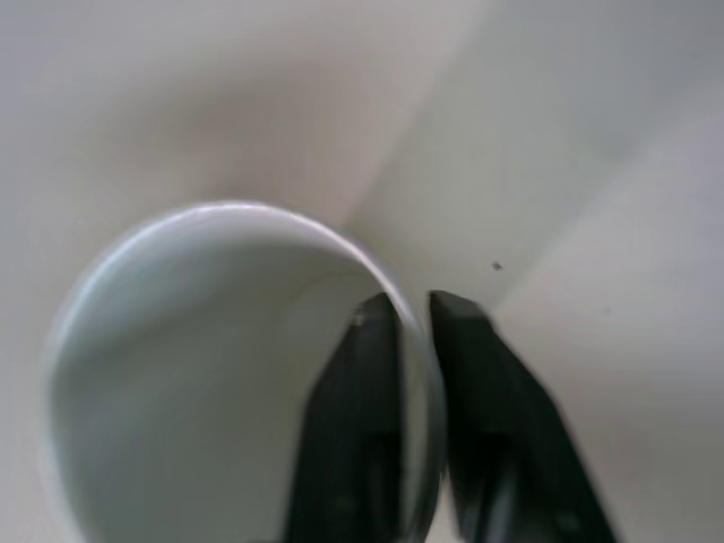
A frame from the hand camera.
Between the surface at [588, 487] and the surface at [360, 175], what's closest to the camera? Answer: the surface at [588, 487]
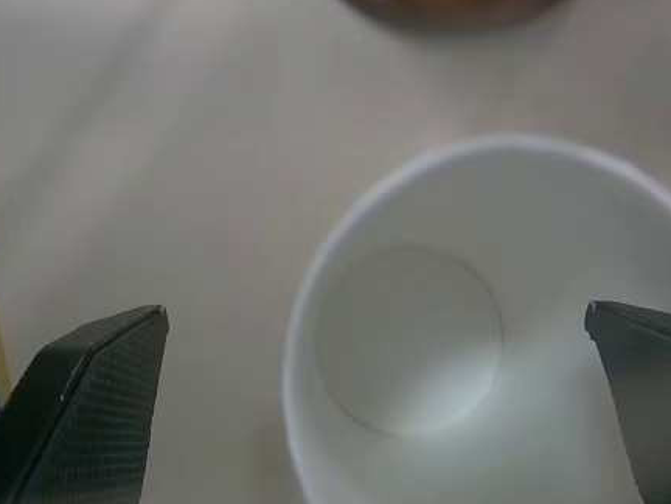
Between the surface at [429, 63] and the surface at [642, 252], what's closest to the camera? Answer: the surface at [642, 252]
